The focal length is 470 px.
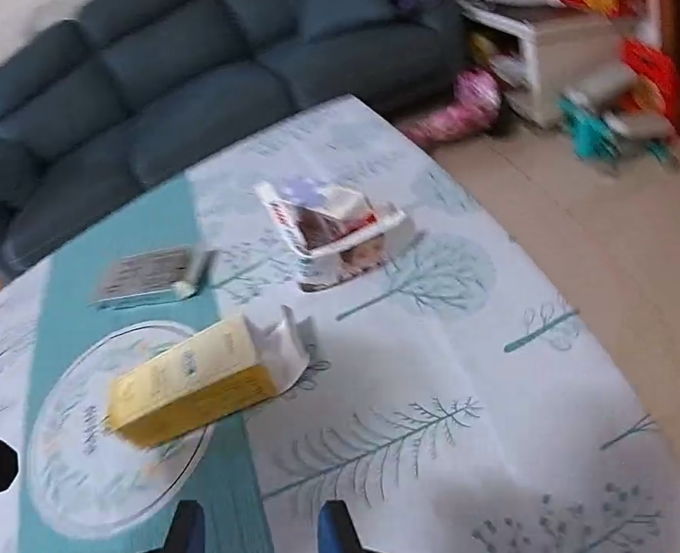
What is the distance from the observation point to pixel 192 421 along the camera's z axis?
11.69 inches

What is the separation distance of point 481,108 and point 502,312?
1.35m

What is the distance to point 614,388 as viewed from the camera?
9.90 inches

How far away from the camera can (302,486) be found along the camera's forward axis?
259 mm

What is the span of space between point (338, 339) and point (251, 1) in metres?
1.85

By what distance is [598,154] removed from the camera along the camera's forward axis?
1385 mm

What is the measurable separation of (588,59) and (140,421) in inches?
69.02

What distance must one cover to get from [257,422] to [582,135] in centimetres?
148.6

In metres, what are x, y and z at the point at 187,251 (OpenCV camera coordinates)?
(-0.140, -0.027, 0.424)

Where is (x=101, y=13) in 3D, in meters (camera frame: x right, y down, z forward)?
(-0.885, -1.162, 1.559)

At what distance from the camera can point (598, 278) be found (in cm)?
108.5

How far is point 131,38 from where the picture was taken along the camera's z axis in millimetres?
1663

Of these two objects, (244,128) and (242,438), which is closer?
(242,438)

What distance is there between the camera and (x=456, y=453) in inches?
9.88

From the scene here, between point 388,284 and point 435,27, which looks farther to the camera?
point 435,27

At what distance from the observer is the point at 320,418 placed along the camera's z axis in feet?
0.95

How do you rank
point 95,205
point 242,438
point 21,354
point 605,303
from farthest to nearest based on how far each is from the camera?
point 95,205
point 605,303
point 21,354
point 242,438
